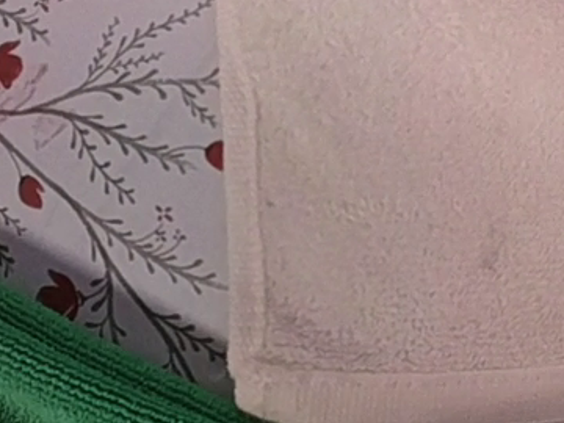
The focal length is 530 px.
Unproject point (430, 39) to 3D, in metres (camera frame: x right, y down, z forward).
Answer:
(0.027, -0.031, 0.092)

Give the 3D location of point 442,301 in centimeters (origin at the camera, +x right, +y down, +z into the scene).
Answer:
(2.9, 1.6, 9.1)

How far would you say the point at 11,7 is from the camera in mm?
109

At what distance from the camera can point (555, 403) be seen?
86mm

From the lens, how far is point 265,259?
0.10m

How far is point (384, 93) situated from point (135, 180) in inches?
1.99

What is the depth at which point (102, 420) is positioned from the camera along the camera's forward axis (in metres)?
0.09

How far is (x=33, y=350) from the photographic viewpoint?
0.09m

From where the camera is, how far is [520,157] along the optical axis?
0.09m

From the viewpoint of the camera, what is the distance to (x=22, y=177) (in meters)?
0.11

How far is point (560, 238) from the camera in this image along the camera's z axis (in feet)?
0.28

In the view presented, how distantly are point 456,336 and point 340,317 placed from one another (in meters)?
0.02

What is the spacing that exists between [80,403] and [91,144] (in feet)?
0.17

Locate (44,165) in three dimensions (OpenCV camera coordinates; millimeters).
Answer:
(-51, -10, 107)

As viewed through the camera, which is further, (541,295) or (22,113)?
(22,113)

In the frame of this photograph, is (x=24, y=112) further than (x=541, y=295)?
Yes

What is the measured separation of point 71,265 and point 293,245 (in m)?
0.05

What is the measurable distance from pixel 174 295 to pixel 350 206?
38 millimetres

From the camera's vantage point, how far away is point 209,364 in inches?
3.94

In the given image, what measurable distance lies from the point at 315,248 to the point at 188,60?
0.04m
